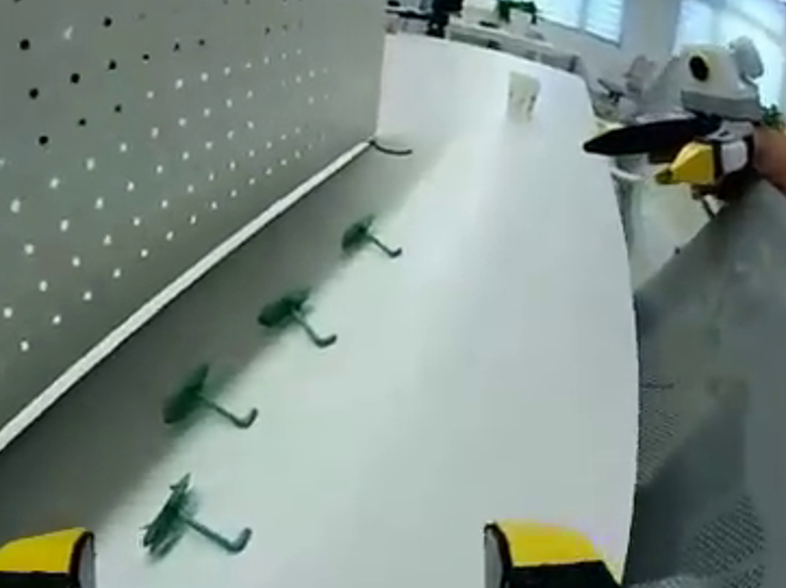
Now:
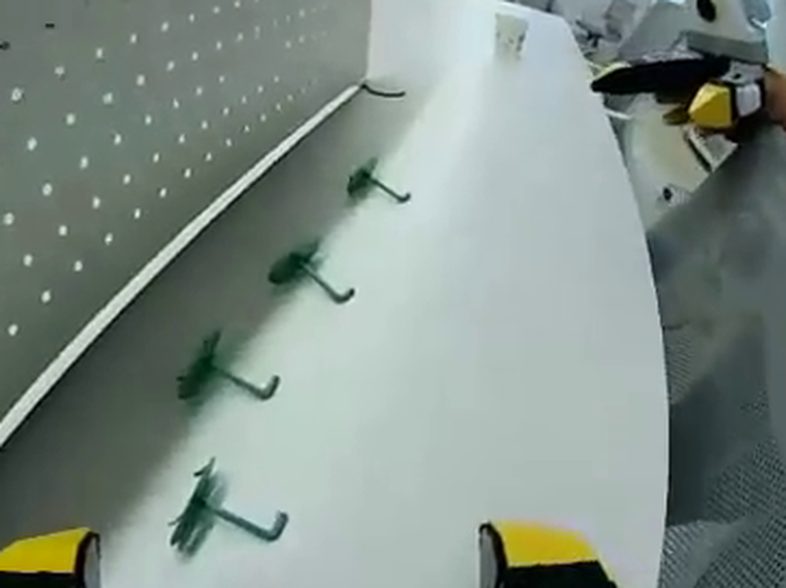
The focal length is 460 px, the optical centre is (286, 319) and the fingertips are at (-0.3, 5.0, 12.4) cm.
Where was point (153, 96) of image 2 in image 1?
[165, 148]
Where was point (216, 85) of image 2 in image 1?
[224, 140]
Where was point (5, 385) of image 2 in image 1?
[11, 395]
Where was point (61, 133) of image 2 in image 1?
[80, 176]
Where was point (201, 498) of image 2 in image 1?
[174, 509]
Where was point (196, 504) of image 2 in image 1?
[169, 514]
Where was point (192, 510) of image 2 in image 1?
[165, 519]
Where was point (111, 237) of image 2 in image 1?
[119, 272]
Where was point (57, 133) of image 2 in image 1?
[77, 175]
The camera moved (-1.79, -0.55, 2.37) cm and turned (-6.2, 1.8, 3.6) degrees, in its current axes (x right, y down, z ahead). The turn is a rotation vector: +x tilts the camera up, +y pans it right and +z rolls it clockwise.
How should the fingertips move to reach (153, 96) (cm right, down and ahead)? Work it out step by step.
In image 1: (165, 148)
Lens distortion: too large to triangulate
Estimated depth ~ 23.5 cm
Right of the camera ~ -7.7 cm
Down from the camera ~ -12.9 cm
From the fingertips = (right, down, depth) - fingertips = (-7.7, -12.9, 23.5) - (-0.3, 5.0, 12.4) = (-7.4, -17.9, 11.1) cm
Is that point where the fingertips would close? no
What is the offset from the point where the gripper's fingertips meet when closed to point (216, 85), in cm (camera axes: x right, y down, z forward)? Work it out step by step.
In image 1: (224, 140)
Lens distortion: too large to triangulate
Estimated depth ~ 28.2 cm
Right of the camera ~ -4.8 cm
Down from the camera ~ -15.9 cm
From the fingertips = (right, down, depth) - fingertips = (-4.8, -15.9, 28.2) - (-0.3, 5.0, 12.4) = (-4.5, -20.9, 15.8) cm
Is that point where the fingertips would close? no
